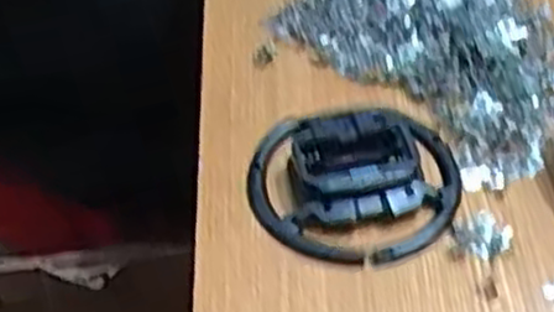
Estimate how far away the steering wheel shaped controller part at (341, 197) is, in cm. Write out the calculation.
Edges: (246, 188), (462, 188)
Physical size ≈ 10.5 cm
Size in the image = 462 - 246 = 216 px
Focal length ≈ 920 px
Depth = focal length · physical size / size in the image = 920 · 10.5 / 216 = 44.7 cm
